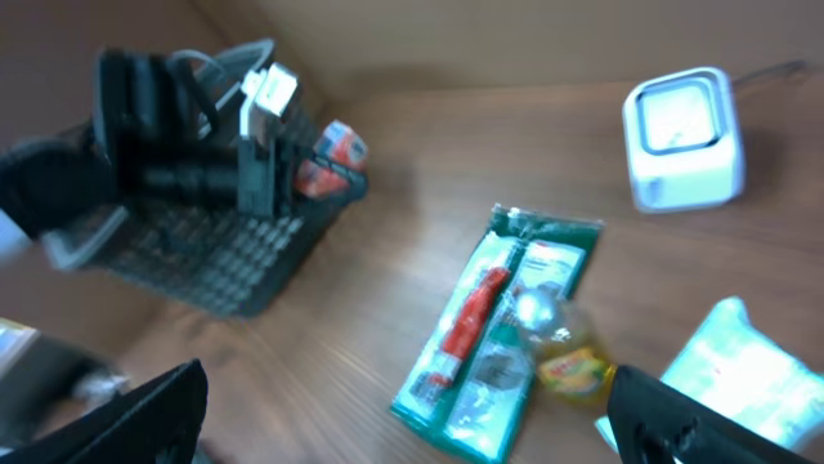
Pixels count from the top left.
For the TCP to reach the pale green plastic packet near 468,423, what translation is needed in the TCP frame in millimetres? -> Right by 58 mm, down by 275 mm, forward by 226 mm.
